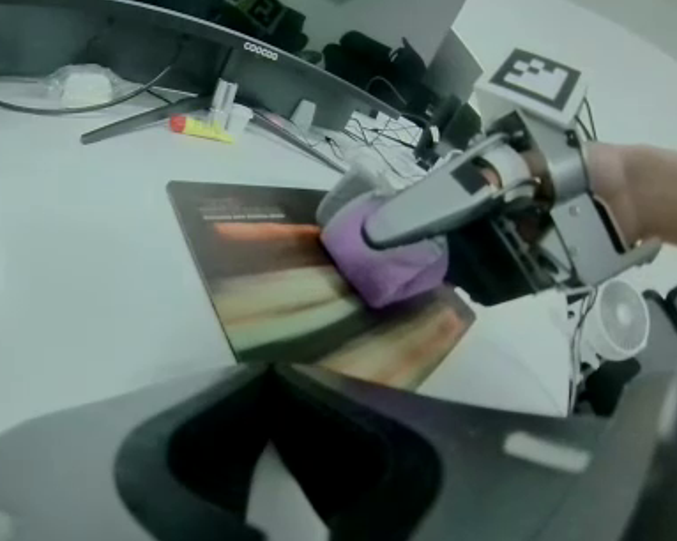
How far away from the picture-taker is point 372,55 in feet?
1.049

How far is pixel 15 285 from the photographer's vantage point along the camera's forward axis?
6.3 cm

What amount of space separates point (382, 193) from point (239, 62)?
0.306m

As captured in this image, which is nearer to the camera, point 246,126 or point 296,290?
point 296,290

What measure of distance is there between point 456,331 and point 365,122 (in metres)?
0.746

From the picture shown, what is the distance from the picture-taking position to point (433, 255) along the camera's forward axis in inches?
6.70

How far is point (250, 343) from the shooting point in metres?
0.122

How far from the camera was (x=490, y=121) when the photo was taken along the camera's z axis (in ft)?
0.485

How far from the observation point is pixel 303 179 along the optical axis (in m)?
0.292

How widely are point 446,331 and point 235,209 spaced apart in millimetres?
196

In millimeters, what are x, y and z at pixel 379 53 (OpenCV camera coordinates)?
(77, -308, 323)

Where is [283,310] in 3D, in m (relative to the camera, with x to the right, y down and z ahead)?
(-0.030, 0.023, 0.148)

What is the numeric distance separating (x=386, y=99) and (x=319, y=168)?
198 millimetres

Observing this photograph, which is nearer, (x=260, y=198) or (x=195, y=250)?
(x=195, y=250)

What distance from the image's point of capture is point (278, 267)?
168 mm

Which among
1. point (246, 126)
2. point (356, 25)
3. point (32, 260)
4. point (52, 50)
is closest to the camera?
point (32, 260)

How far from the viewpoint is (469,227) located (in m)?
0.196

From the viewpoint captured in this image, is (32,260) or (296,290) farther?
(296,290)

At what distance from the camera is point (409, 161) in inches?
27.59

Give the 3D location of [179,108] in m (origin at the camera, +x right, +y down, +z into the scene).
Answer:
(-0.172, -0.184, 0.230)

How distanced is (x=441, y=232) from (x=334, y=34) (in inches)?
11.25

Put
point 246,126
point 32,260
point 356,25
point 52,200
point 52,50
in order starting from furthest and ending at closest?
point 246,126 → point 356,25 → point 52,50 → point 52,200 → point 32,260

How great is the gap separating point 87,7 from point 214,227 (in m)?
0.230
